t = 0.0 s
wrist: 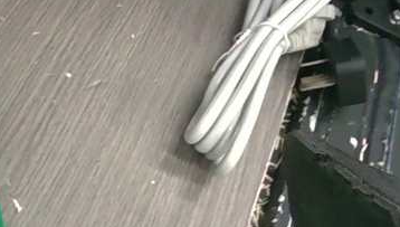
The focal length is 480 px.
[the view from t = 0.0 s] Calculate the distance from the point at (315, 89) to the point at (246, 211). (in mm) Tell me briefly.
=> Roughly 99 mm in a straight line.
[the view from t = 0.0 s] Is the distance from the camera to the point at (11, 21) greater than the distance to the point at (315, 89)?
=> no
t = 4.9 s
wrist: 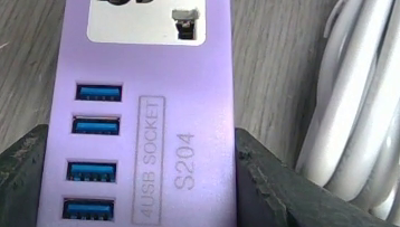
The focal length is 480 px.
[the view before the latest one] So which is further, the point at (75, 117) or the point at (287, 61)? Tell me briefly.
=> The more distant is the point at (287, 61).
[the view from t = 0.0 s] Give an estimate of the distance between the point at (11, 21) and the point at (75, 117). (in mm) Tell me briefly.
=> Roughly 71 mm.
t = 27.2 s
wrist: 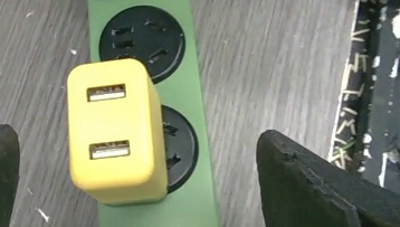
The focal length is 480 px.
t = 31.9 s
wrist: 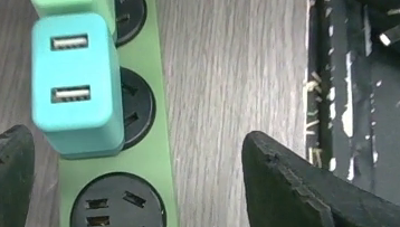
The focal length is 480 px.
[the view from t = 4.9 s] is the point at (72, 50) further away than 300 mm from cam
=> no
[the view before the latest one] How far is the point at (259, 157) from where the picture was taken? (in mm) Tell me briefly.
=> About 150 mm from the camera.
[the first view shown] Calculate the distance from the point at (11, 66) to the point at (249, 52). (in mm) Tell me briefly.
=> Approximately 133 mm.
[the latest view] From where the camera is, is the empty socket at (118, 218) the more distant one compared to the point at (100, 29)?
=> yes
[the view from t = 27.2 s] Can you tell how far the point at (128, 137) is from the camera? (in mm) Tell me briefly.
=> It's about 143 mm away.
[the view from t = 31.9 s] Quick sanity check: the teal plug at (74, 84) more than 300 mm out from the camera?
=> no
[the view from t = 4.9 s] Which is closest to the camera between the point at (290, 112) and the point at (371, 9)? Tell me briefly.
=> The point at (371, 9) is nearer.
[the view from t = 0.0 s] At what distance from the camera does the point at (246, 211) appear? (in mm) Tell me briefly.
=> I'd estimate 276 mm.
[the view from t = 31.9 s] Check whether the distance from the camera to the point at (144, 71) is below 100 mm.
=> no
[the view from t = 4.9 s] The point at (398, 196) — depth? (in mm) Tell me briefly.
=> The point at (398, 196) sits about 115 mm away.
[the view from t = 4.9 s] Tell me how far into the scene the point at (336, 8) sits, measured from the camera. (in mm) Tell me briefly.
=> 161 mm from the camera.
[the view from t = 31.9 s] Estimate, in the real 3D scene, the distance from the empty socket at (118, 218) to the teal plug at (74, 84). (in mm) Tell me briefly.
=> Roughly 60 mm.
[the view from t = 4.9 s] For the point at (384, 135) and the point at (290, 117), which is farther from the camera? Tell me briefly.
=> Farther: the point at (290, 117)
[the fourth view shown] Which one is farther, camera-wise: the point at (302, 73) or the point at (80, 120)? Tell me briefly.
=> Looks like the point at (302, 73).
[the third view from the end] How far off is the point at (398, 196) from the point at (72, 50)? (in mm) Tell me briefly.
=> Looks like 88 mm.
